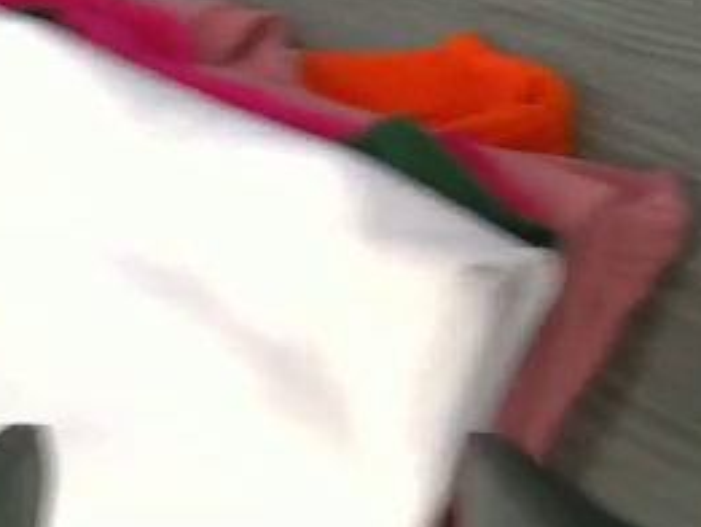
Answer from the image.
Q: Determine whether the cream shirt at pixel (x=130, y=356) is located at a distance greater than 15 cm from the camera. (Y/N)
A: Y
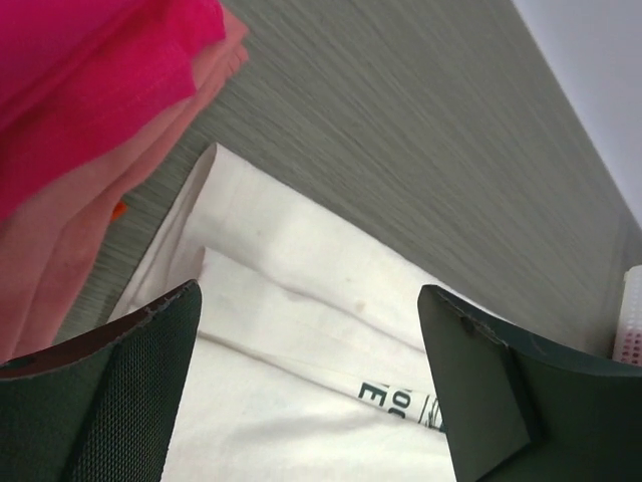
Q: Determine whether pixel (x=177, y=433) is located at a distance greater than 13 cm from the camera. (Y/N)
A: Y
